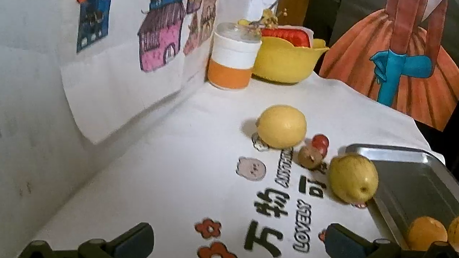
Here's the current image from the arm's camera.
Seen from the camera, which is farther off, the yellow bowl at pixel (282, 62) or the lemon at pixel (282, 126)? Return JSON. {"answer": "yellow bowl"}
How wide is the lemon at pixel (282, 126) from the gripper's point of view? Report lengths in inches. Return JSON. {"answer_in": 2.4}
what's the real distance the lemon at pixel (282, 126) to the tray at pixel (416, 186)
Report lengths in inches. Return JSON. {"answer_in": 8.8}
